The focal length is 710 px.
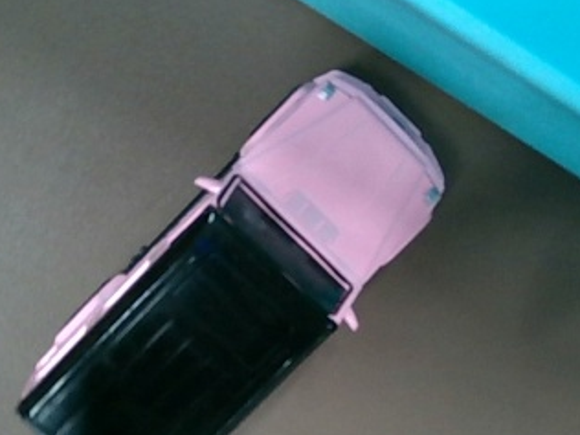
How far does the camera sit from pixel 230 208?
17.4cm

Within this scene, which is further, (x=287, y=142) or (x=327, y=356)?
(x=327, y=356)

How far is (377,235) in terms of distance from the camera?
18.6cm

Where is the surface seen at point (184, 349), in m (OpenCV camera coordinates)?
(-0.026, 0.032, 0.173)

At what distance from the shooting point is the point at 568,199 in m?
0.221

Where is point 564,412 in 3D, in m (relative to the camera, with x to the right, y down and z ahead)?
(0.088, 0.063, 0.229)

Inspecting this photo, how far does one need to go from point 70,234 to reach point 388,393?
0.363ft

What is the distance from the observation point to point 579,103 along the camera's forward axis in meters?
0.097

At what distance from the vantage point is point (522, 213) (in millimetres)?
221

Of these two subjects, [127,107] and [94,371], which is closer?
[94,371]

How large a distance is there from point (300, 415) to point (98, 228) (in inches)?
3.39

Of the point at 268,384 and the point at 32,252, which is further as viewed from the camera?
the point at 32,252

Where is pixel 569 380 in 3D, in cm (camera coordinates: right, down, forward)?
(8.9, 5.2, 22.8)

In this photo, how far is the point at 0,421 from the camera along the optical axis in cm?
22.0

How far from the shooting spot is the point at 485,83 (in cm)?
13.4

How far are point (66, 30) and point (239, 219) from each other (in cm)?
8.4

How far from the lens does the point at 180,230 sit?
0.582 ft

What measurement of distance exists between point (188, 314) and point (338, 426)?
8.0 centimetres

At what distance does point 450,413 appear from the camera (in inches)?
8.94

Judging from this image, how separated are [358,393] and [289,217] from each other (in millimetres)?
75

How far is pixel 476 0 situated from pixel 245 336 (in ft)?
0.392
